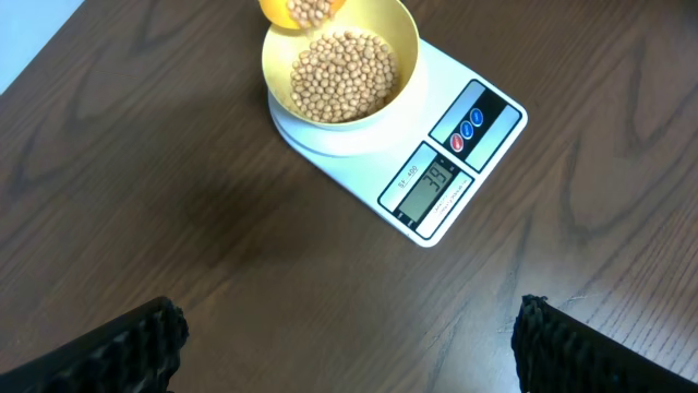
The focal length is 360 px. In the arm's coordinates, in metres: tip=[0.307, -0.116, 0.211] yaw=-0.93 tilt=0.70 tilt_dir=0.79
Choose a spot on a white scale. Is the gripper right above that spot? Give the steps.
White scale: pixel (416, 162)
Going straight down, the gripper lands at: (381, 295)
Error right in the image ~ 0.032 m
Error up in the image ~ 0.111 m
Image right, in the arm's axes = (cos(yaw), sin(yaw)) = (cos(-0.93), sin(-0.93)) = (0.598, -0.802)
Image up, in the arm's axes = (-sin(yaw), cos(yaw)) = (0.802, 0.598)
Move = error right * image right + error up * image up = 0.032 * (0.598, -0.802) + 0.111 * (0.802, 0.598) = (0.108, 0.041) m
Goal = tip + move = (0.307, -0.116) + (0.108, 0.041) = (0.415, -0.075) m
Length of the move = sqrt(0.108**2 + 0.041**2) = 0.116 m
Lined up (within 0.02 m)? 0.116 >= 0.02, so no
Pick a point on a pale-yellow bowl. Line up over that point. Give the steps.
Pale-yellow bowl: pixel (378, 16)
Going straight down, the gripper lands at: (381, 295)
Error right in the image ~ 0.003 m
Error up in the image ~ 0.220 m
Image right, in the arm's axes = (cos(yaw), sin(yaw)) = (cos(-0.93), sin(-0.93)) = (0.598, -0.802)
Image up, in the arm's axes = (-sin(yaw), cos(yaw)) = (0.802, 0.598)
Move = error right * image right + error up * image up = 0.003 * (0.598, -0.802) + 0.220 * (0.802, 0.598) = (0.178, 0.129) m
Goal = tip + move = (0.307, -0.116) + (0.178, 0.129) = (0.485, 0.013) m
Length of the move = sqrt(0.178**2 + 0.129**2) = 0.220 m
Lined up before moving (within 0.02 m)? 0.220 >= 0.02, so no
